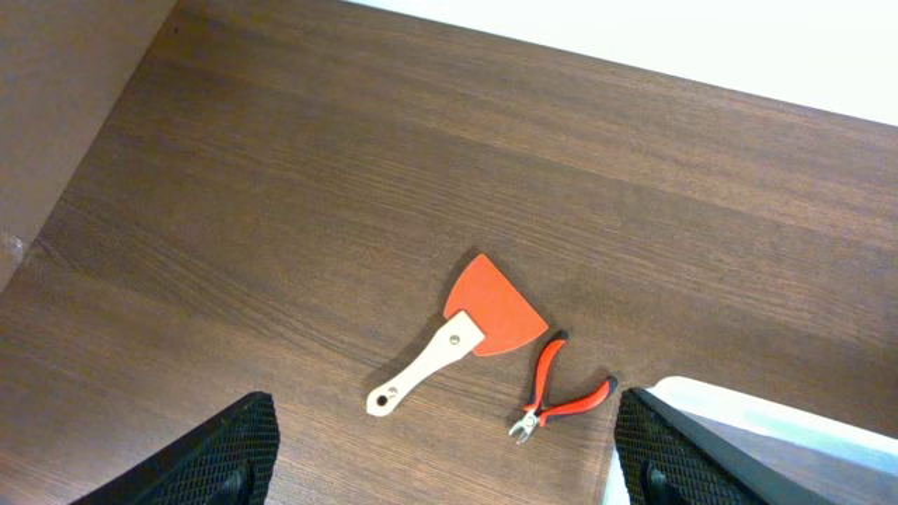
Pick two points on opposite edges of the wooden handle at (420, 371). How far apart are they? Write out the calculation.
Actual span ≈ 12.8 cm
Edges: (374, 415), (473, 322)
Span in pixels = sqrt((473 - 374)^2 + (415 - 322)^2) = 136 px
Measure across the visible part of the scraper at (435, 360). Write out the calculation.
Actual span ≈ 18.0 cm
Edges: (375, 415), (515, 289)
Span in pixels = sqrt((515 - 375)^2 + (415 - 289)^2) = 188 px
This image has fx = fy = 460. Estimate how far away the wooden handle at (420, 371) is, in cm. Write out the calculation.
Distance = focal length * actual span / span in pixels = 460 * 12.8 / 136 = 43.3 cm
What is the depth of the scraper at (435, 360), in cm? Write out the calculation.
Distance = focal length * actual span / span in pixels = 460 * 18.0 / 188 = 44.0 cm
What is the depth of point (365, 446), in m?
0.430
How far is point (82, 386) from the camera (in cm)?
45.9
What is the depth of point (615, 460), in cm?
41.6
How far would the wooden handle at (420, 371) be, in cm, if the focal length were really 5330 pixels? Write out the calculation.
Distance = focal length * actual span / span in pixels = 5330 * 12.8 / 136 = 501.6 cm
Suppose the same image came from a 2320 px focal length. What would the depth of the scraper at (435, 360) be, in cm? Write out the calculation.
Distance = focal length * actual span / span in pixels = 2320 * 18.0 / 188 = 222.1 cm
